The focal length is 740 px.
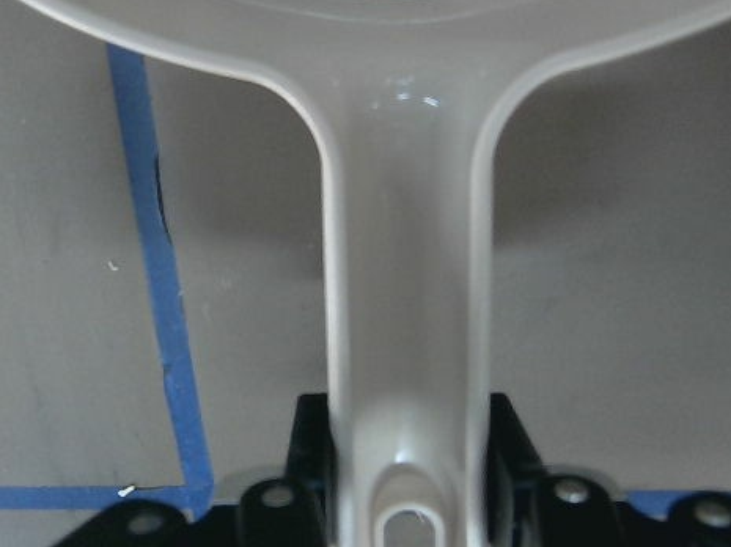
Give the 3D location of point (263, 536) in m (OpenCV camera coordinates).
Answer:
(-0.014, 0.036, 0.099)

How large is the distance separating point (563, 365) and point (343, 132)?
0.115 meters

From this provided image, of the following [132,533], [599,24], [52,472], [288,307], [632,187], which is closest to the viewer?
[132,533]

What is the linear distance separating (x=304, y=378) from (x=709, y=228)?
126 millimetres

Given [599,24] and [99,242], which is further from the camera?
[99,242]

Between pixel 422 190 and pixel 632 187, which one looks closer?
pixel 422 190

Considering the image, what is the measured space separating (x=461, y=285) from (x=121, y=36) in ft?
0.271

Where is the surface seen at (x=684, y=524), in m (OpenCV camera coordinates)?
(0.045, 0.036, 0.106)

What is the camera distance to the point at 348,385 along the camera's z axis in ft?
0.493

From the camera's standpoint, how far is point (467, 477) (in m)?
0.151

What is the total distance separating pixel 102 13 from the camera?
5.51 inches

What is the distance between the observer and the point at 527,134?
19.9 cm

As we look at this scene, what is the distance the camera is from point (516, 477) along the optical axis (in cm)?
12.2

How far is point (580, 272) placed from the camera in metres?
0.213

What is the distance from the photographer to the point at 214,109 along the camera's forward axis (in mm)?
202

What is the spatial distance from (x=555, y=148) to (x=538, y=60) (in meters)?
0.066

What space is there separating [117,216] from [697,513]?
0.171 metres

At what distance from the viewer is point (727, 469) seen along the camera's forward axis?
235 mm

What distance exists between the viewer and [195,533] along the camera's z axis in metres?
0.109

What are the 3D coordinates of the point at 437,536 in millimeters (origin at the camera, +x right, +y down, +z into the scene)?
(15, 54, 153)

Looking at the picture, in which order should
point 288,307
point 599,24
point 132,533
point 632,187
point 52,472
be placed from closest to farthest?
1. point 132,533
2. point 599,24
3. point 632,187
4. point 288,307
5. point 52,472

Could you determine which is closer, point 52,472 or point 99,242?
point 99,242

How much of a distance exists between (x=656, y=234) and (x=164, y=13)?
142 mm
